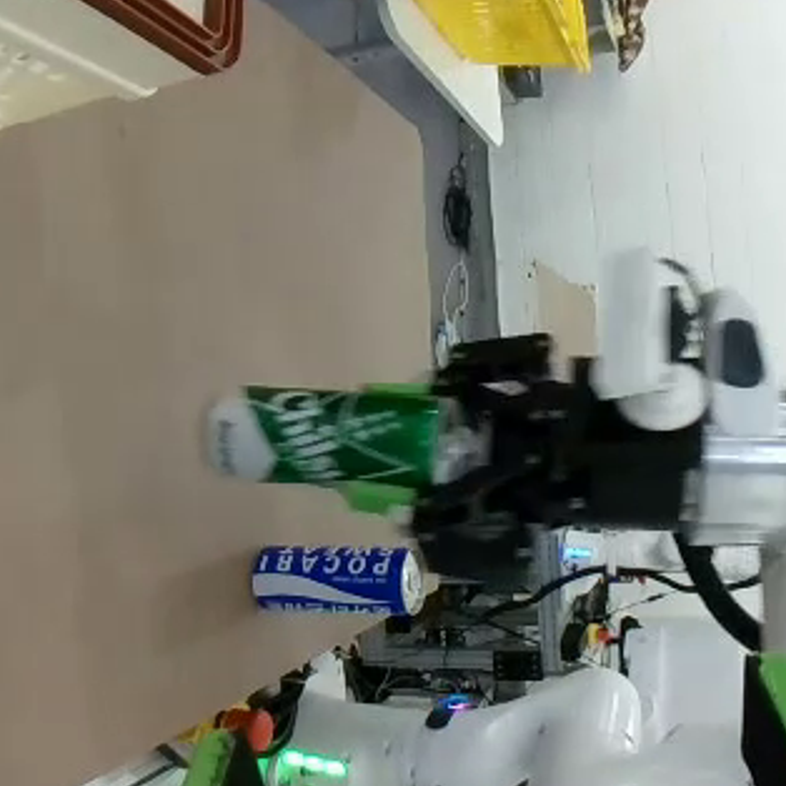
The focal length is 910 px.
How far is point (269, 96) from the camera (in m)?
0.758
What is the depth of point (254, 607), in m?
0.704
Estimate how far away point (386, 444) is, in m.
0.442
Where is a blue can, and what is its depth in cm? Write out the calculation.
Pixel: (374, 579)
Edges: (254, 580), (421, 580)
Size in pixels = 421 - 254 = 167 px
Physical size ≈ 13.5 cm
Distance from the camera = focal length * physical size / size in pixels = 910 * 13.5 / 167 = 73.6 cm
